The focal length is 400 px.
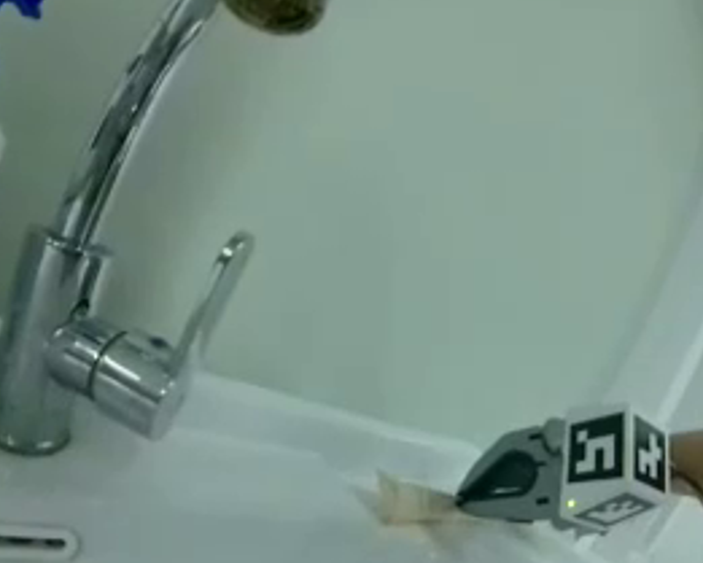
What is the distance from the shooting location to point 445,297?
0.615 meters

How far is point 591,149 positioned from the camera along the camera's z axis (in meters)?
0.741

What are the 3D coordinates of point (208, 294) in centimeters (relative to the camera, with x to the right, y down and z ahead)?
(-6.2, 0.4, 17.9)

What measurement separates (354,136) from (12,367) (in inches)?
16.02

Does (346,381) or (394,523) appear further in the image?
(346,381)

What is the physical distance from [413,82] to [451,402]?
1.623 feet

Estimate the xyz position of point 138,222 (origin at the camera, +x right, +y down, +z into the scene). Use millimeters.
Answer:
(-195, -63, 376)

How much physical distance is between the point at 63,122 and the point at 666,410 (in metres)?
1.504

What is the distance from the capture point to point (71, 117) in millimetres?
331

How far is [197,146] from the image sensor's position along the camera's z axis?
396 millimetres

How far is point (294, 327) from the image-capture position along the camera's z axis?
0.486 meters

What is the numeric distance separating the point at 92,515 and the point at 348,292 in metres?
0.392

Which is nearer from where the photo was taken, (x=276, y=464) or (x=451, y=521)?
(x=276, y=464)

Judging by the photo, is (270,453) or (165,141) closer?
(270,453)

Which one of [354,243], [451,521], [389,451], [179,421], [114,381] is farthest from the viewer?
[354,243]

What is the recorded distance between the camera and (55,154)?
0.328m

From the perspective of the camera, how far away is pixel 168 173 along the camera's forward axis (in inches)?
15.17

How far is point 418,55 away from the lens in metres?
0.505

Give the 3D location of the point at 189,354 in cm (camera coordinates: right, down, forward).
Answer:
(-7.2, 2.9, 17.6)

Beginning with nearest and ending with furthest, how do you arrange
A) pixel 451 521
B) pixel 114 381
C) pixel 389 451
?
pixel 114 381 < pixel 451 521 < pixel 389 451

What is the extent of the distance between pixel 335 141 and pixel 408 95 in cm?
11.6

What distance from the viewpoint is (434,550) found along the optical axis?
0.946ft

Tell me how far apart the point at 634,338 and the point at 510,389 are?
63.5 cm
